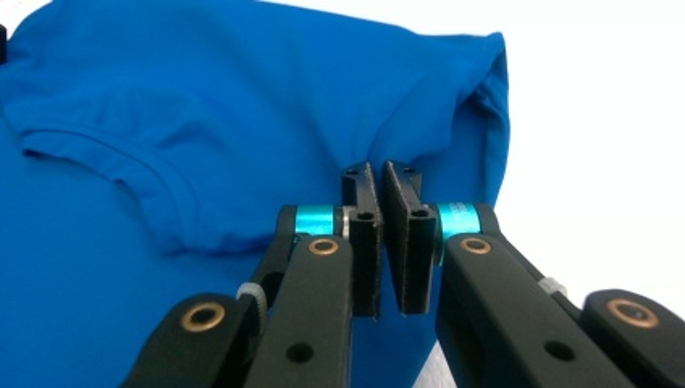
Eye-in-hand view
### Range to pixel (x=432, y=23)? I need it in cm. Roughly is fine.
Approximately 20 cm.

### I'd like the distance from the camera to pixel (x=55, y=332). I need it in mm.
Approximately 142 mm.

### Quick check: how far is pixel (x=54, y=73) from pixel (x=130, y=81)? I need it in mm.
Approximately 54 mm.

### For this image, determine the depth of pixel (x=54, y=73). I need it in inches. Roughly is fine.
Approximately 8 in.

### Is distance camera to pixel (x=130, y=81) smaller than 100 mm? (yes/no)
No.

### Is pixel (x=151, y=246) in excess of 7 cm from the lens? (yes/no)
Yes.

